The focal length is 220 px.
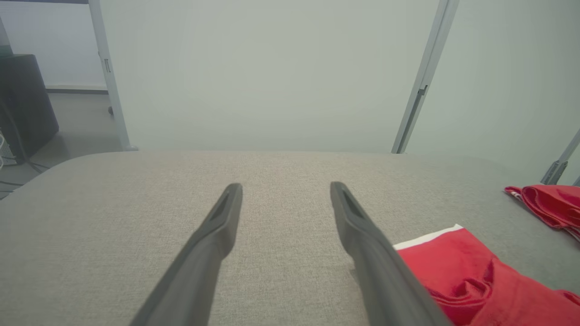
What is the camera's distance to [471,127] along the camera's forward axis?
905 mm

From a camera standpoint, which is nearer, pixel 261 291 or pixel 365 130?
pixel 261 291

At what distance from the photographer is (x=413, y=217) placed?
0.31 metres

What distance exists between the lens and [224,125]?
0.74 meters

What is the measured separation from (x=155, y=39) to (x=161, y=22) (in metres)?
0.05

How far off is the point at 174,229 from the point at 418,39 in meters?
0.87

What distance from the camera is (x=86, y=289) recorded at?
0.19 metres

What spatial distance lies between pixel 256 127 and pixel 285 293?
63.2 cm

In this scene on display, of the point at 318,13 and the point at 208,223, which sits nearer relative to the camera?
the point at 208,223

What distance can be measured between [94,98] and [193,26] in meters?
2.41

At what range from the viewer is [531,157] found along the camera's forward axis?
1.05m

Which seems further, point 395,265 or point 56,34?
point 56,34

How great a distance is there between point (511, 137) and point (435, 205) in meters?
1.02

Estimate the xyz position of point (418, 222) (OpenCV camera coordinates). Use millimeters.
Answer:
(174, 68, 299)

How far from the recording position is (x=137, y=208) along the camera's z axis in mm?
278

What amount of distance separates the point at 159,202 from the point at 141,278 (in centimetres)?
11.6

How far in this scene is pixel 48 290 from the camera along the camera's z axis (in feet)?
0.59

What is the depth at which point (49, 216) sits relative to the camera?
10.08 inches

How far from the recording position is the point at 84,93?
2251 millimetres

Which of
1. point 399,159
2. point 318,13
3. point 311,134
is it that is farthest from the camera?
point 311,134

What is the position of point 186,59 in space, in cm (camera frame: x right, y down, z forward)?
(-30.0, -32.7, 63.0)

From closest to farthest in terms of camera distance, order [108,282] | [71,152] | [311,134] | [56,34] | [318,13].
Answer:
[108,282] < [318,13] < [311,134] < [71,152] < [56,34]

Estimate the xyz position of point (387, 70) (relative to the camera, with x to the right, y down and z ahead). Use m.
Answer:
(0.326, -0.346, 0.739)
